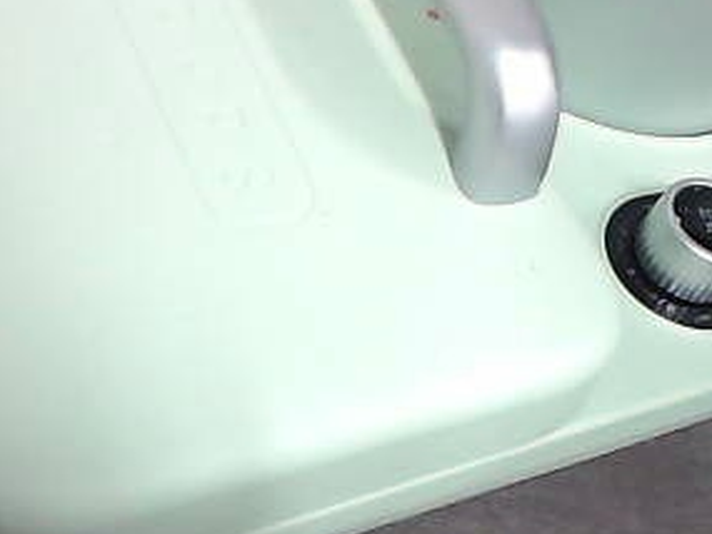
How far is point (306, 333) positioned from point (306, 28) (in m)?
0.096

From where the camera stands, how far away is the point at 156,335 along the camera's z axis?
9.57 inches

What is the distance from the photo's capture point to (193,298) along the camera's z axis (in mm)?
250

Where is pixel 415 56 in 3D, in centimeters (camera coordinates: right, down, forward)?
(1.6, -5.7, 31.2)

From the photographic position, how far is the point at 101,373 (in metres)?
0.235

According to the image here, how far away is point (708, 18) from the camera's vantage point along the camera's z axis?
32.7 centimetres

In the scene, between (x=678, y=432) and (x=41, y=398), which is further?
(x=678, y=432)

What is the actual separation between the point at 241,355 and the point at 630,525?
15.9 centimetres

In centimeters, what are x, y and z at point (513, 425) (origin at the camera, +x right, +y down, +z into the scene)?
(3.8, 3.8, 27.0)

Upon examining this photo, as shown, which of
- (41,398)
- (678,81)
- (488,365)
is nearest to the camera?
(41,398)

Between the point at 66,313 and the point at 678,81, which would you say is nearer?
the point at 66,313

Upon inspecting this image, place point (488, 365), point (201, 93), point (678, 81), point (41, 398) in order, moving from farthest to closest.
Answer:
point (678, 81) > point (201, 93) > point (488, 365) > point (41, 398)

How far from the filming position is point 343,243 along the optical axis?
0.881ft

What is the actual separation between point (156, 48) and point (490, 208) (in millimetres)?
91

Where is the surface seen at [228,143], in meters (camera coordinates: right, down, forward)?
(-0.030, -0.029, 0.278)

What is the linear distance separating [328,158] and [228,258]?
1.61 inches

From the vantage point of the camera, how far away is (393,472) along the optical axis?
10.35 inches

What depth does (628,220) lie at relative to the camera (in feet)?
1.103

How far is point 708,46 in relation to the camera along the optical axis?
33.6 centimetres

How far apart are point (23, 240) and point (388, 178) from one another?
3.38 inches

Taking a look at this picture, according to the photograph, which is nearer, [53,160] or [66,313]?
[66,313]

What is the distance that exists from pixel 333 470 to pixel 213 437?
0.098 feet

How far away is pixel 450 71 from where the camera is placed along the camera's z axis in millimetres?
311
